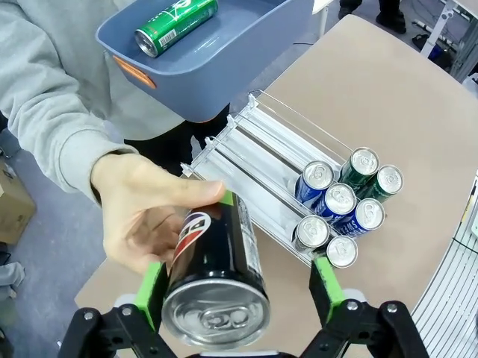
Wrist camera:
Question: Compute the depth of the blue can near (316, 178) in camera coordinates. (in cm) Use a full sentence.
Answer: From the look of it, the blue can near (316, 178) is 42.1 cm from the camera.

Question: width of the blue can near (316, 178) (cm)? Use a full sentence.
Answer: The blue can near (316, 178) has a width of 4.7 cm.

Question: What is the depth value of the dark can near (366, 219) (cm)? Use a full sentence.
Answer: The distance between the lens and the dark can near (366, 219) is 38.7 cm.

